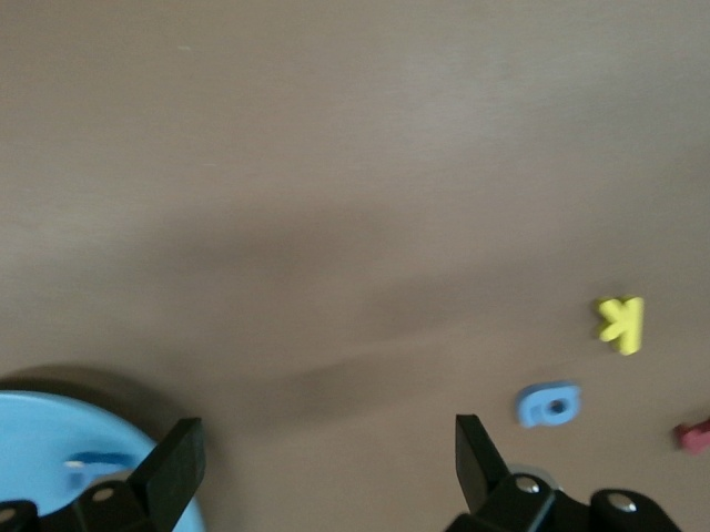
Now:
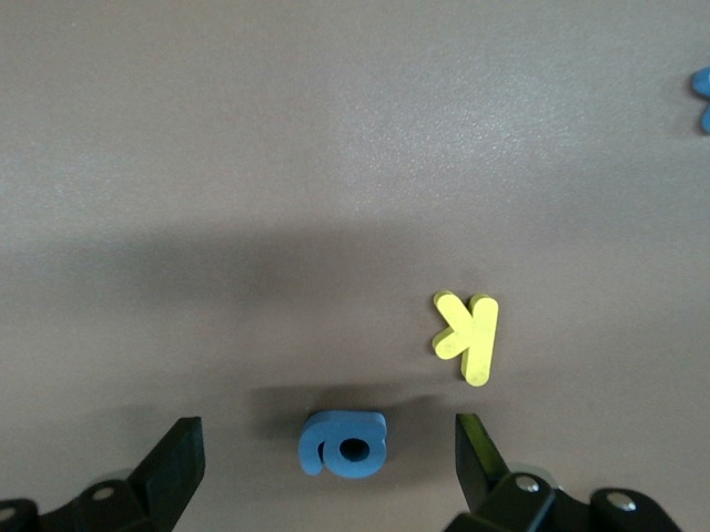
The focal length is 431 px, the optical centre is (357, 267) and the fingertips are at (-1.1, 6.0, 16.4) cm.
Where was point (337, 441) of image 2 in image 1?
[545, 403]
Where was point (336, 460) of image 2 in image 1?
[547, 415]
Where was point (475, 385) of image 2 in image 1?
[628, 353]
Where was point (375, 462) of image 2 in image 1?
[572, 412]
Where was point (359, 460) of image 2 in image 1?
[561, 412]
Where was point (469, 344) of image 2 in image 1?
[626, 328]
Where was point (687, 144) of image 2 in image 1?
out of view
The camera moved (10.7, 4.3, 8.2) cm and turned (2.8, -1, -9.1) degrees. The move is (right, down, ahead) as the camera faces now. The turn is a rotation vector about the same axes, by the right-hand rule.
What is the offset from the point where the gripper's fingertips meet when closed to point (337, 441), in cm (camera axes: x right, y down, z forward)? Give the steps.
Same point in image 1: (545, 403)
Lens distortion: small
Without the rotation = (545, 403) rotated by (-2.8, 1, 9.1) degrees = (531, 457)
Parallax in x = 531 − 337 = 194 px
Pixels from centre = 531 − 357 = 174 px
Depth = (focal length × move right − pixels from centre × move ahead) / parallax = (431 × 10.7 − 174 × 8.2) / 194 = (4611.7 − 1426.8) / 194 = 3184.9 / 194 = 16.4 cm
Right of the camera = (x − centre x) × depth / focal length = (337 − 357) × 16.4 / 431 = -0.8 cm
Down from the camera = (y − centre y) × depth / focal length = (441 − 267) × 16.4 / 431 = 6.6 cm
Offset = (right, down, depth) − fingertips = (-0.8, 6.6, 16.4) − (-1.1, 6.0, 16.4) = (0.3, 0.6, 0.0) cm
Would closing now pinch that exact spot? yes
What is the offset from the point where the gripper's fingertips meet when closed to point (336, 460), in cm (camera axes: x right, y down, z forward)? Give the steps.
Same point in image 1: (547, 415)
Lens distortion: small
Without the rotation = (547, 415) rotated by (-2.8, 1, 9.1) degrees = (532, 470)
Parallax in x = 532 − 336 = 196 px
Pixels from centre = 532 − 357 = 175 px
Depth = (focal length × move right − pixels from centre × move ahead) / parallax = (431 × 10.7 − 175 × 8.2) / 196 = (4611.7 − 1435) / 196 = 3176.7 / 196 = 16.2 cm
Right of the camera = (x − centre x) × depth / focal length = (336 − 357) × 16.2 / 431 = -0.8 cm
Down from the camera = (y − centre y) × depth / focal length = (460 − 267) × 16.2 / 431 = 7.3 cm
Offset = (right, down, depth) − fingertips = (-0.8, 7.3, 16.2) − (-1.1, 6.0, 16.4) = (0.3, 1.3, -0.2) cm
Would closing now pinch that exact spot? maybe
